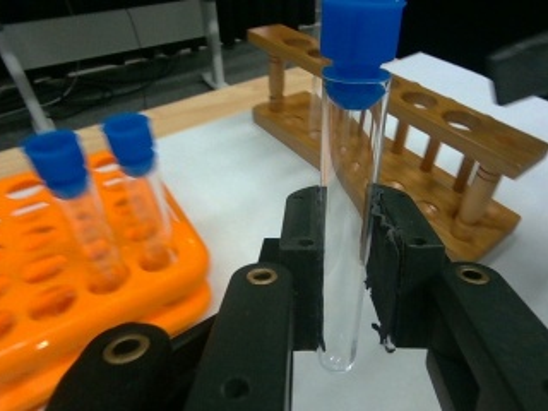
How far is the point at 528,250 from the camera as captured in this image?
0.237 metres

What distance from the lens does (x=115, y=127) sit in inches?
5.33

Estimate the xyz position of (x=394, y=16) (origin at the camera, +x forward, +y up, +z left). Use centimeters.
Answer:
(5.7, 3.0, -1.9)

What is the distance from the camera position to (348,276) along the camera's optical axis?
0.285ft

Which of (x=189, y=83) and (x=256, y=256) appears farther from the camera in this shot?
(x=189, y=83)

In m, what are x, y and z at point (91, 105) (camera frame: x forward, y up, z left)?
(1.715, 0.441, 0.797)

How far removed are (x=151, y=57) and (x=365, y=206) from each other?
2.249m

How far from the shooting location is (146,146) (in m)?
0.139

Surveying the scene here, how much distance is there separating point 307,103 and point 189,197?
0.507ft

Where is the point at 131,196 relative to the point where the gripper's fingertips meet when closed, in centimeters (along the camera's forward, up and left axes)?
(3.8, 1.1, 7.6)

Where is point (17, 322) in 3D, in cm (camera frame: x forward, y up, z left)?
(15.8, -4.7, 10.1)

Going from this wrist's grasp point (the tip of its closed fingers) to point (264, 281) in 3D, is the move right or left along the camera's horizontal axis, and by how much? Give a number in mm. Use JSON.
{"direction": "left", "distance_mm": 22}

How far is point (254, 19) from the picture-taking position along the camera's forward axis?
2.278 meters

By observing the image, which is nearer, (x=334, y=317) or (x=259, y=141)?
(x=334, y=317)

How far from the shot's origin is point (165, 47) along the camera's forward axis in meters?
2.070

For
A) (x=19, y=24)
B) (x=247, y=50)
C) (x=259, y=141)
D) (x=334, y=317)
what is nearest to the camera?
(x=334, y=317)

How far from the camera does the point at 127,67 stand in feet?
6.603

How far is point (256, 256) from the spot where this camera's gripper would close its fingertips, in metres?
0.136

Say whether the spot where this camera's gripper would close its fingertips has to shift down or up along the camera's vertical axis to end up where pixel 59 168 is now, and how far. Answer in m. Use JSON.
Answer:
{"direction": "up", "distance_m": 0.020}

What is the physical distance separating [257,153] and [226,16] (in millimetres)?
2118

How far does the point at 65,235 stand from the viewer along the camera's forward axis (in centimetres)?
19.3

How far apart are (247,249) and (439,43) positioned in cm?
108.1

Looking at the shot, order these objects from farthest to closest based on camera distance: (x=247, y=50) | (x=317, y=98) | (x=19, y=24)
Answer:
1. (x=247, y=50)
2. (x=19, y=24)
3. (x=317, y=98)

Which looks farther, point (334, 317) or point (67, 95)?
point (67, 95)

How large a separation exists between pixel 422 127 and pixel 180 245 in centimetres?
14.6

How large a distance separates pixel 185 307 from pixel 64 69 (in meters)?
2.039

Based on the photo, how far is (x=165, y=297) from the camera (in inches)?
6.85
